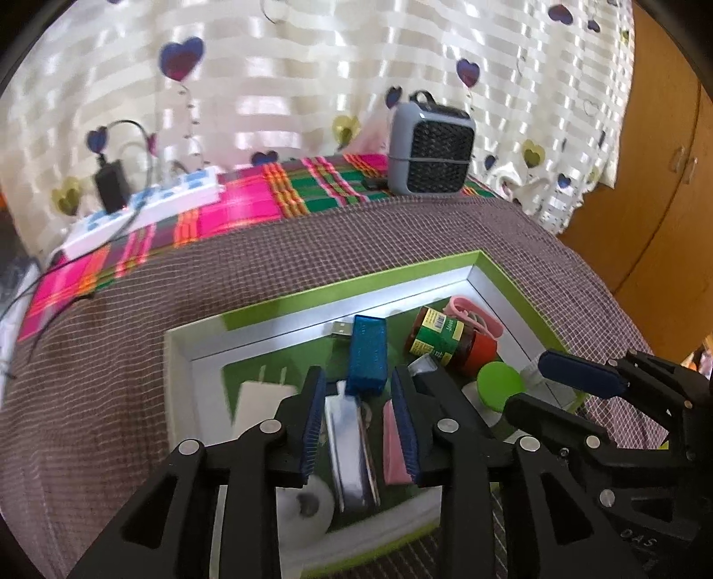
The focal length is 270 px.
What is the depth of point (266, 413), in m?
0.13
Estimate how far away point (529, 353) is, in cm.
18.1
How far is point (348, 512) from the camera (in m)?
0.11
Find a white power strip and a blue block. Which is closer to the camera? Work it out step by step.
White power strip: at (196, 189), depth: about 28.2 cm
Blue block: at (367, 374), depth: about 14.1 cm
Comparison: 14.1 < 28.2
Closer: blue block
